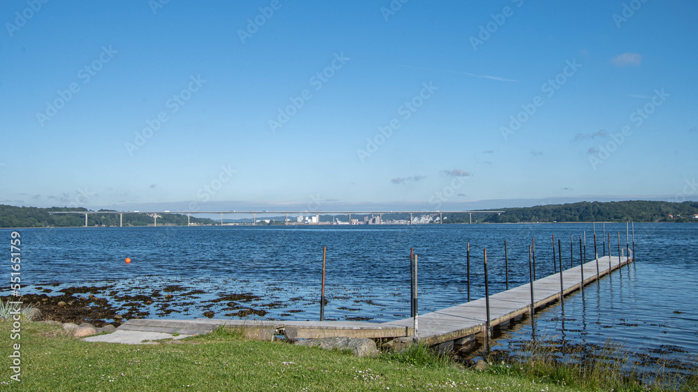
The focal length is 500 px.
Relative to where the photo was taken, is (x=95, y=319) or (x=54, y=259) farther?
(x=54, y=259)

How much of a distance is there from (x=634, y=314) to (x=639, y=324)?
2.30 meters

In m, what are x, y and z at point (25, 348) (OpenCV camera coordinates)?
(-6.30, 2.97, 9.71)

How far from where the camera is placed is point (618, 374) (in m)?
11.2

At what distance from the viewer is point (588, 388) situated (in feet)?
30.3

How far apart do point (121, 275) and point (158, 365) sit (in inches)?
1090

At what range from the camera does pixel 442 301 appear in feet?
72.6

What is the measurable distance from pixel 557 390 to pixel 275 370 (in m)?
4.77

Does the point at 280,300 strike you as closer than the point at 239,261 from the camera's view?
Yes

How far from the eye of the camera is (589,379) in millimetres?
9781

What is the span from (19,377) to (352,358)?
18.0ft

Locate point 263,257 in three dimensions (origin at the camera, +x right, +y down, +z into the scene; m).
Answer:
(-8.53, 6.10, 49.78)

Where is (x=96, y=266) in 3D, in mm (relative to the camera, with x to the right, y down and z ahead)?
(-20471, 5691, 40469)

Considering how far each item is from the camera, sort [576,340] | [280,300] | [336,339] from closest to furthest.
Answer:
1. [336,339]
2. [576,340]
3. [280,300]

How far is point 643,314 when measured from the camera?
19.5 metres

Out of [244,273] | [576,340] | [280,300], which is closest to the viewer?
[576,340]

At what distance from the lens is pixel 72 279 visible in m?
31.2

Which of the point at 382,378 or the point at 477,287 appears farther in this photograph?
the point at 477,287

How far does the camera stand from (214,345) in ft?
33.6

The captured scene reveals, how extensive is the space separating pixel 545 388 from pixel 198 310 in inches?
576

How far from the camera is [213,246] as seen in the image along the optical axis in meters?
71.0

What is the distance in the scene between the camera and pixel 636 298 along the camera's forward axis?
2331 cm

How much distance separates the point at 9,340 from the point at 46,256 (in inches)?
1892
